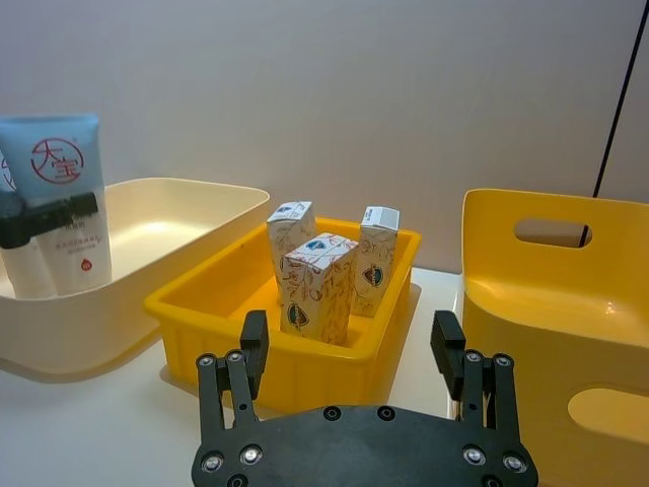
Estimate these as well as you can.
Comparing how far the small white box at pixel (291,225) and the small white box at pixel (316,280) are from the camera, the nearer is the small white box at pixel (316,280).
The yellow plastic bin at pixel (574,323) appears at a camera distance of 16 inches.
